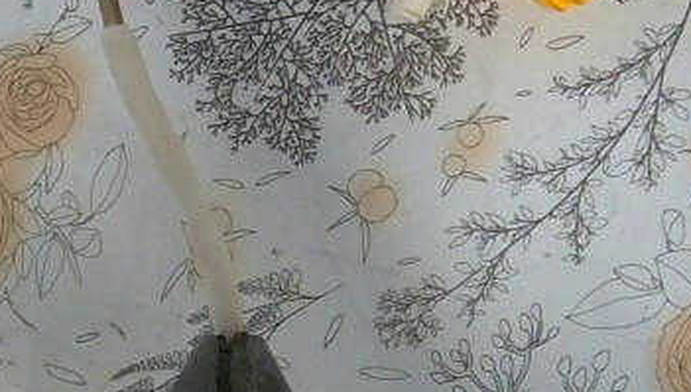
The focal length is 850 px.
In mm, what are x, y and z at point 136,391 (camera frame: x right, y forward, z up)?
(-61, 239, -57)

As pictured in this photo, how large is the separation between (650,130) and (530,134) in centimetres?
3.1

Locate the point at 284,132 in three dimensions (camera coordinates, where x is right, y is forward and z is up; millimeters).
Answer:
(-17, 232, 17)

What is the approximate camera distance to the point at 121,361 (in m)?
0.238

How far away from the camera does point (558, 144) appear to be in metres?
0.234

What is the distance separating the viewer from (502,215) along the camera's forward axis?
236mm

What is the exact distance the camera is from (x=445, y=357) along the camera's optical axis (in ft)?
0.787

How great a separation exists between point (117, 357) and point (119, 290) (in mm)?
20

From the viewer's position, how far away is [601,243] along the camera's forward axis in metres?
0.237

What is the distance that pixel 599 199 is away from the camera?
0.774 feet

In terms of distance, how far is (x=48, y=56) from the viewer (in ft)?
0.750

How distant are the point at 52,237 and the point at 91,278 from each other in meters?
0.016

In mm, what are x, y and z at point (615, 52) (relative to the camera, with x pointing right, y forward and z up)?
(68, 232, 37)

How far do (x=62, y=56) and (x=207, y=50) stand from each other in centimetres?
4.0

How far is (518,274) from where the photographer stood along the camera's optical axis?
0.238 meters

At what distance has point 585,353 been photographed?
0.789 ft

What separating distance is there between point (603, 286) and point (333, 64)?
0.094 metres

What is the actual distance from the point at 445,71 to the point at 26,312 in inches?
5.31
